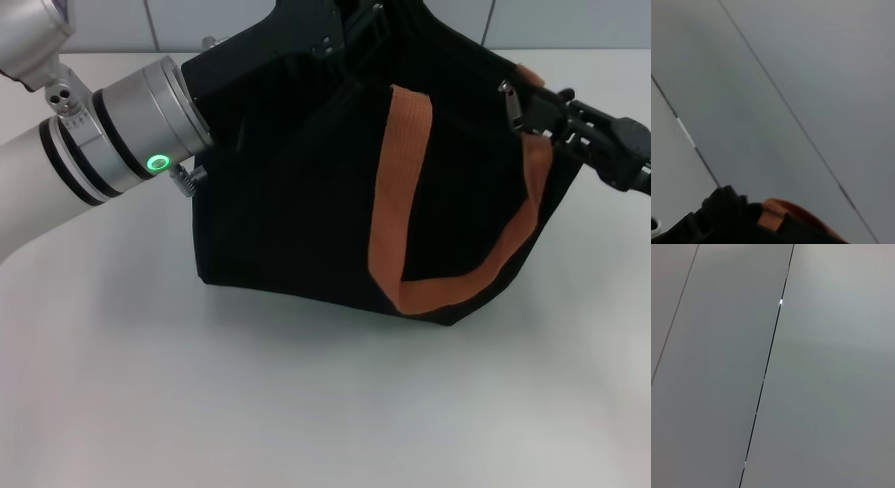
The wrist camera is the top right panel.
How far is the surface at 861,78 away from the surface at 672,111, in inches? Around 24.9 in.
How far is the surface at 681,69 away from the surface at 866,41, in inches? Around 20.8 in.
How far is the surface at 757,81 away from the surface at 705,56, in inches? Around 6.6 in.
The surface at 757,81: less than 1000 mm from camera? Yes
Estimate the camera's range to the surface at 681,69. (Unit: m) It's roughly 0.903 m from the lens.
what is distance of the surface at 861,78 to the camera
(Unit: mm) About 532 mm.
